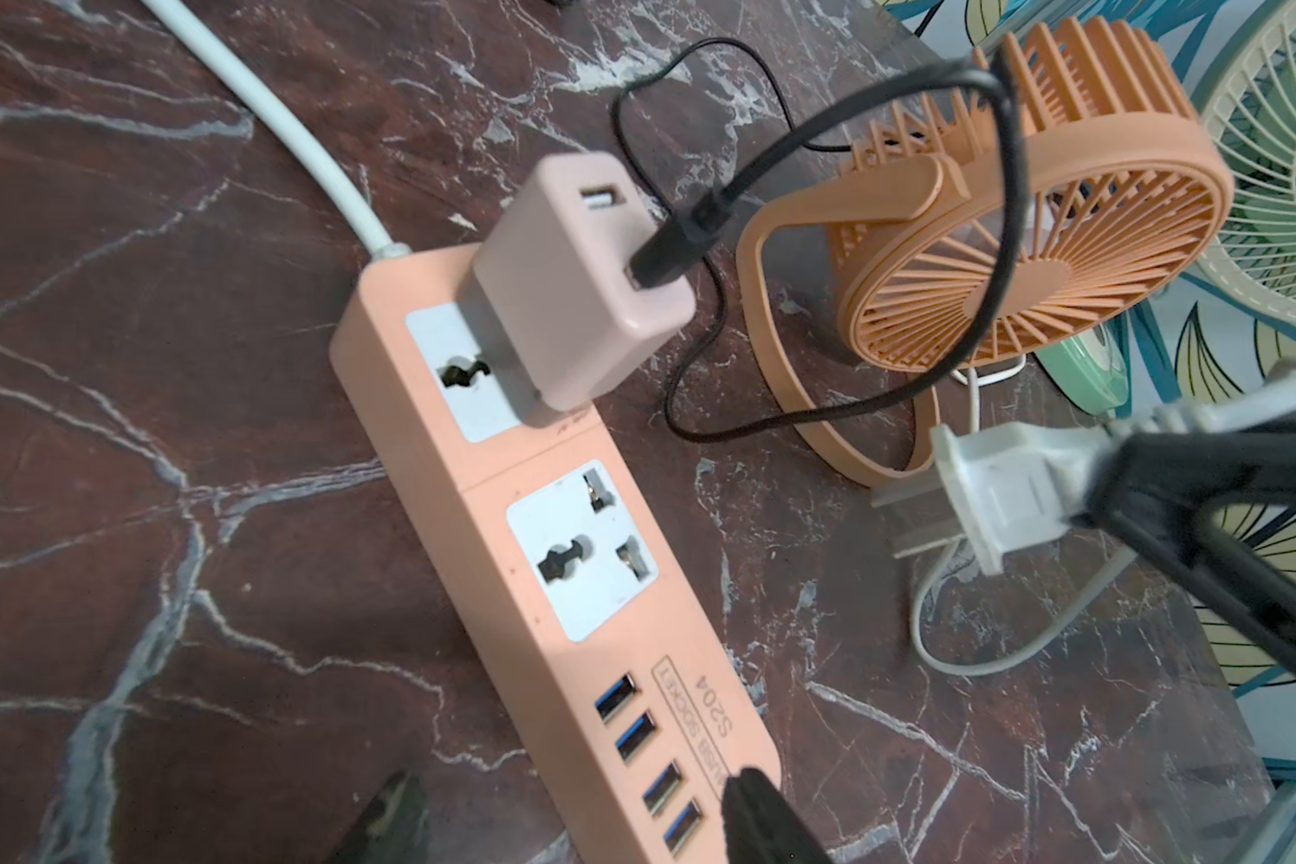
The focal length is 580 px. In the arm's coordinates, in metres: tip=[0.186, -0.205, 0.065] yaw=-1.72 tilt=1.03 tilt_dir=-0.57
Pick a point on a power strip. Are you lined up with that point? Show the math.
Power strip: pixel (595, 640)
Going straight down, the gripper lands at: (440, 780)
Gap right in the image ≈ 0.024 m
Gap up in the image ≈ 0.028 m
Image right, in the arm's axes = (cos(yaw), sin(yaw)) = (cos(-1.72), sin(-1.72)) = (-0.149, -0.989)
Image up, in the arm's axes = (-sin(yaw), cos(yaw)) = (0.989, -0.149)
Move = gap right * image right + gap up * image up = 0.024 * (-0.149, -0.989) + 0.028 * (0.989, -0.149) = (0.024, -0.028) m
New position = tip + move = (0.186, -0.205) + (0.024, -0.028) = (0.210, -0.233) m
Length of the move = sqrt(0.024^2 + (-0.028)^2) = 0.037 m
Lined up (within 0.02 m)? 0.037 >= 0.02, so no
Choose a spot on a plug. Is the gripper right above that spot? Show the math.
Plug: pixel (584, 326)
Going straight down, the gripper lands at: (440, 780)
Gap right in the image ≈ -0.003 m
Gap up in the image ≈ 0.079 m
Image right, in the arm's axes = (cos(yaw), sin(yaw)) = (cos(-1.72), sin(-1.72)) = (-0.149, -0.989)
Image up, in the arm's axes = (-sin(yaw), cos(yaw)) = (0.989, -0.149)
Move = gap right * image right + gap up * image up = -0.003 * (-0.149, -0.989) + 0.079 * (0.989, -0.149) = (0.079, -0.009) m
New position = tip + move = (0.186, -0.205) + (0.079, -0.009) = (0.265, -0.214) m
Length of the move = sqrt(0.079^2 + (-0.009)^2) = 0.080 m
Lined up (within 0.02 m)? 0.080 >= 0.02, so no
